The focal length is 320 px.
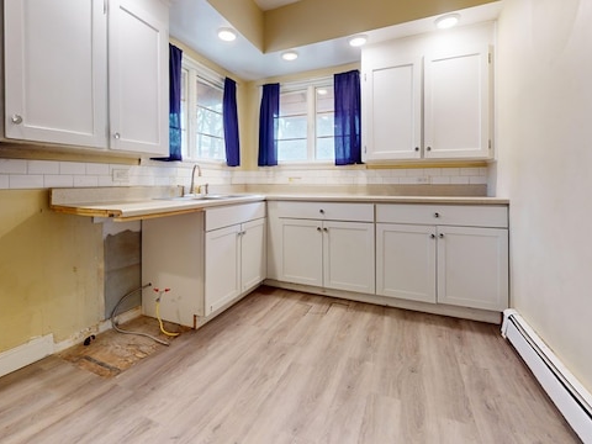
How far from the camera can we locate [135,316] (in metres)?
2.48

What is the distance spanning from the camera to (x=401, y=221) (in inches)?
106

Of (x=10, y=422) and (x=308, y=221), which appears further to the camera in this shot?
(x=308, y=221)

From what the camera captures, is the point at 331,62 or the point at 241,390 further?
the point at 331,62

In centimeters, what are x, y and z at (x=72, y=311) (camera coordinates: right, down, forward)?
(-147, 59, 204)

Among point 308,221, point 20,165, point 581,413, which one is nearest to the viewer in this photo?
point 581,413

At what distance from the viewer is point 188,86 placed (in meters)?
3.03

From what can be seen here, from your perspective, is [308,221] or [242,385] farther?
[308,221]

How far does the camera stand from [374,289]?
2.82 meters

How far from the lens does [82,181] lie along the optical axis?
207cm

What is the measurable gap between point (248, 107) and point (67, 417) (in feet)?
11.1

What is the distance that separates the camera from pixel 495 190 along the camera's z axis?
2.73 meters

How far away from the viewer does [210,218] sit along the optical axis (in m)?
2.32

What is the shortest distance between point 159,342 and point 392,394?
1497 millimetres

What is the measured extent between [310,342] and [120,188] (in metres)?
1.78

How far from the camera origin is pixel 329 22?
9.44 feet

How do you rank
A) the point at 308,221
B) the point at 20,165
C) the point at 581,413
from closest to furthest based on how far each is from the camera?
the point at 581,413
the point at 20,165
the point at 308,221

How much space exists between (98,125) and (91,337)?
55.5 inches

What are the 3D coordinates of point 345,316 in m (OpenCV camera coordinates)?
(0.41, 0.77, 2.62)

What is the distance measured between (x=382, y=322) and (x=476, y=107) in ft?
6.30

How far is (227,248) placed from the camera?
255 centimetres

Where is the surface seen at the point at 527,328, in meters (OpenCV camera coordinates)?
(1.41, 0.65, 1.98)

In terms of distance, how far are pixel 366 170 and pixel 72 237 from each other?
268cm
